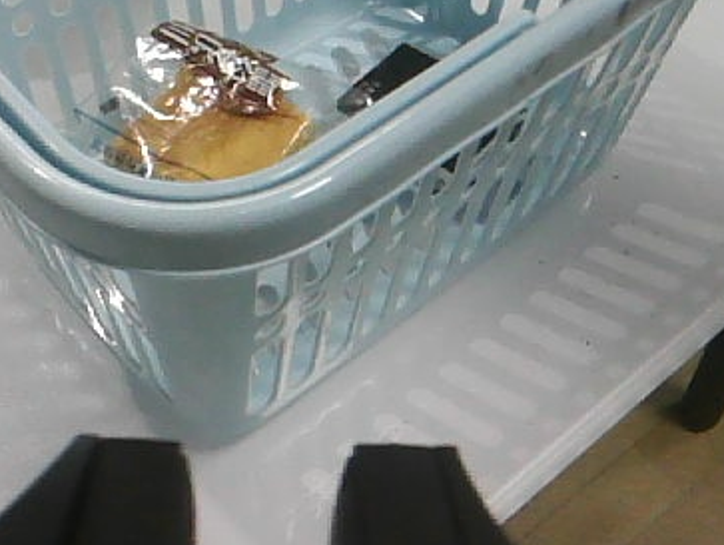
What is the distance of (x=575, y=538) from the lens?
1177 mm

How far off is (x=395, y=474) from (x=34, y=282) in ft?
1.180

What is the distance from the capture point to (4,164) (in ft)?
0.769

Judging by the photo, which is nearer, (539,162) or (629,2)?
(629,2)

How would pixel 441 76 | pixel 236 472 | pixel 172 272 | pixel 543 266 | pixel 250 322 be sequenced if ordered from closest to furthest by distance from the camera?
pixel 172 272, pixel 441 76, pixel 250 322, pixel 236 472, pixel 543 266

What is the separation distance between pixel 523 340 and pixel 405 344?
51mm

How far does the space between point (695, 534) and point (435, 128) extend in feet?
3.484

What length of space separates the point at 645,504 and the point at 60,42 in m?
0.992

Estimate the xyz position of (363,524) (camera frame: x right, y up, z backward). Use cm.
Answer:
(0.0, -2.5, -9.6)

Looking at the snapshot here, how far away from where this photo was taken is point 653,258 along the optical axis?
46.4 centimetres

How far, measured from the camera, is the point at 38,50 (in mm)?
413

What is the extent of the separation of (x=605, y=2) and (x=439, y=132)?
0.066 m

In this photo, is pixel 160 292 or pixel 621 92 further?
pixel 621 92

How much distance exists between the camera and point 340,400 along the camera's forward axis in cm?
40.9

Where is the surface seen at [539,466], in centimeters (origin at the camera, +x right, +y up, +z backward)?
(7.0, -7.7, -39.9)

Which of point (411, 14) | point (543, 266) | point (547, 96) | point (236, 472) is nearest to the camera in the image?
point (547, 96)

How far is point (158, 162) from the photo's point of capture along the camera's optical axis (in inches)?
15.99

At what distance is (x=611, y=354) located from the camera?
43.2 cm

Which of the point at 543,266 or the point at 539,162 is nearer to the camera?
the point at 539,162

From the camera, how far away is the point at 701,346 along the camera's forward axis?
0.439m

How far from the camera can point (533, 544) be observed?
46.00 inches

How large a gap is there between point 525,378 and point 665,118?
0.177 meters

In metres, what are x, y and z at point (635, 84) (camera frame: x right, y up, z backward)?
(0.109, 0.076, -0.410)
